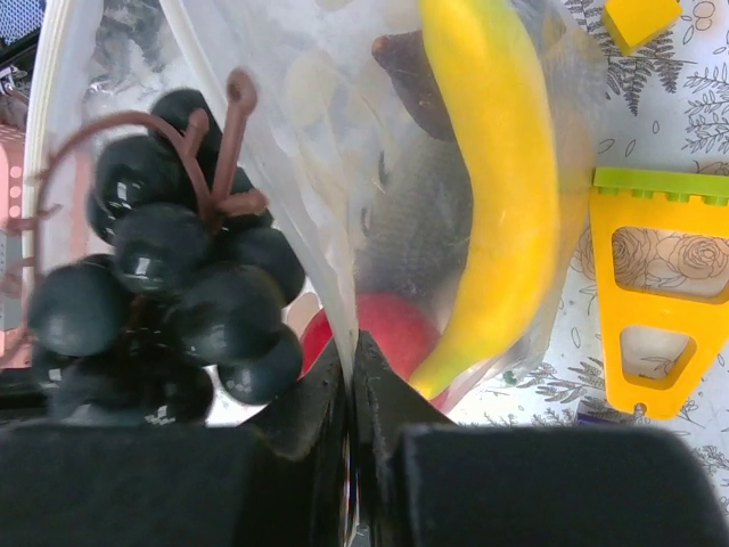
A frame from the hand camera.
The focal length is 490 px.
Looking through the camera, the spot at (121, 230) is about 99 mm away.
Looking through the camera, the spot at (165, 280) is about 98 mm away.
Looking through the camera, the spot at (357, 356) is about 120 mm away.
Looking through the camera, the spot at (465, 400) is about 332 mm away.
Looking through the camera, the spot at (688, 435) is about 286 mm away.
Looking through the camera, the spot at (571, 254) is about 289 mm away.
